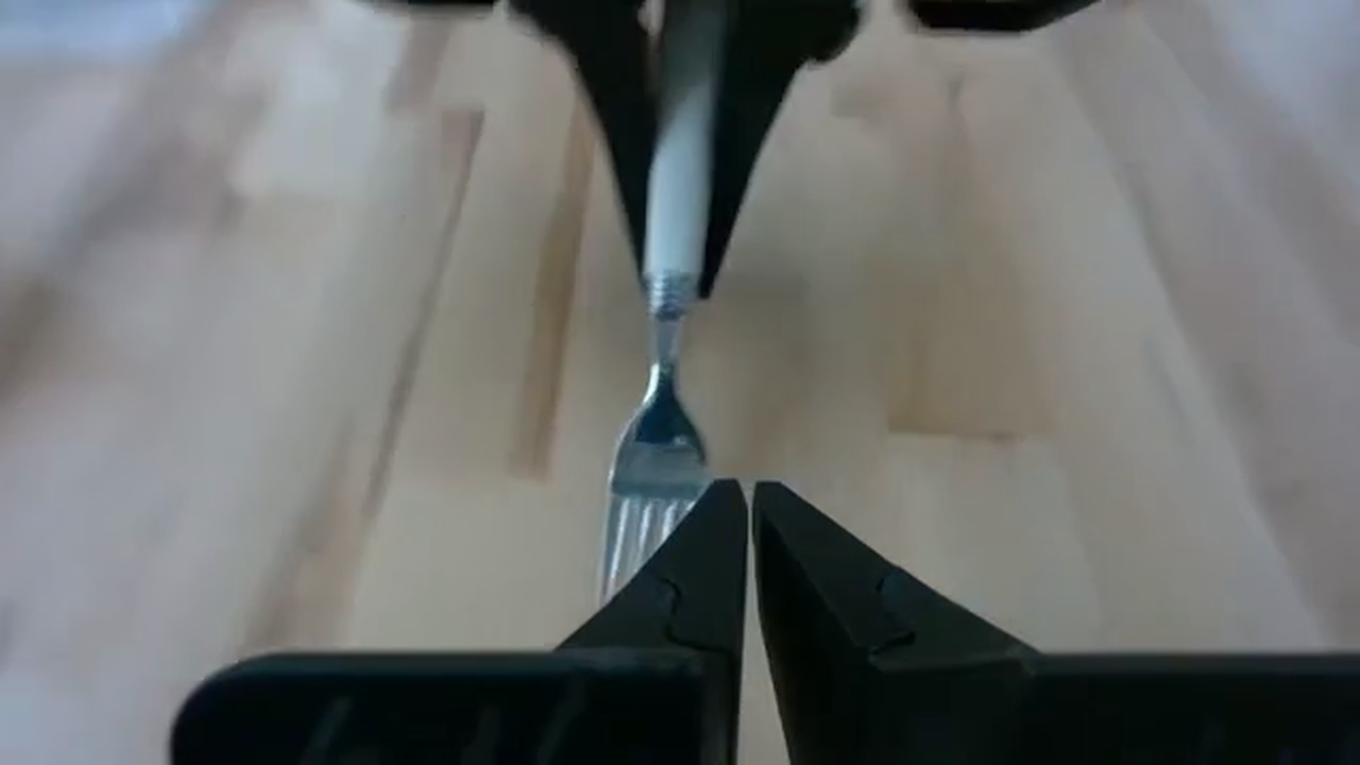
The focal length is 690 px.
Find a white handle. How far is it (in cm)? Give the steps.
Location: (676, 145)
Edge pixels: (657, 138), (710, 143)
Span in the image = √((710 − 657)² + (143 − 138)²) = 53 px
True span ≈ 1.3 cm
Depth = focal length × true span / span in the image = 690 × 1.3 / 53 = 16.9 cm
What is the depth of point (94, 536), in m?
0.172
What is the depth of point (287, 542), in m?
0.169
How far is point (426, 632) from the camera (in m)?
0.156
